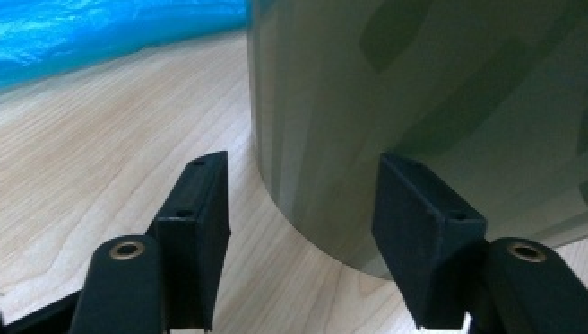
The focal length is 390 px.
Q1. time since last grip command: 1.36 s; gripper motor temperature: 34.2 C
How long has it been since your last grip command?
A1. 1.36 s

Q2. Pixel (x=241, y=6): less than 20 centimetres from camera? (yes/no)
A2. no

Q3. What depth does the camera see the blue bag @ (x=56, y=18) at? No need to be exact.
A3. 22 centimetres

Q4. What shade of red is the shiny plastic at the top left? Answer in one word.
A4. Blue

Q5. Could you figure out which of pixel (x=314, y=0) and pixel (x=85, y=88) is farther away?
A5. pixel (x=85, y=88)

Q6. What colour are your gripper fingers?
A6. Black

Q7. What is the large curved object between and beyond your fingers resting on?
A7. A light wood-grain surface

Q8. What distance is there between the blue bag @ (x=56, y=18) and pixel (x=526, y=99)? No need to be exact.
A8. 24 centimetres

